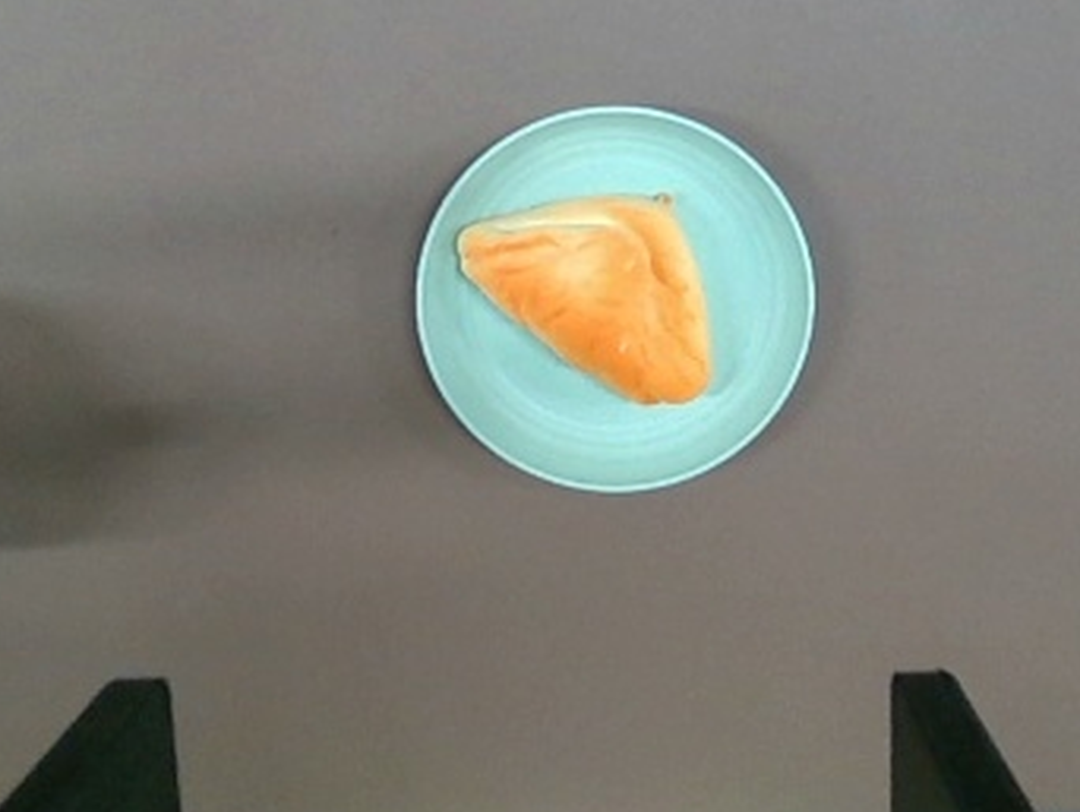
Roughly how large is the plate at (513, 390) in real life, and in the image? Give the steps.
Real size ≈ 20.1 cm
Opposite edges: (418, 300), (813, 300)
Size in the image = 813 - 418 = 395 px
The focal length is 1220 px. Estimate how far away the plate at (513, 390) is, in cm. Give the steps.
Distance = focal length * real size / size in the image = 1220 * 20.1 / 395 = 62.1 cm
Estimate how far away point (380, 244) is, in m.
0.63
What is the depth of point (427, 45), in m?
0.61
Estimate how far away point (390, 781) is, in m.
0.69
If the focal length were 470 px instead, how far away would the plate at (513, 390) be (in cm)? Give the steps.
Distance = focal length * real size / size in the image = 470 * 20.1 / 395 = 23.9 cm
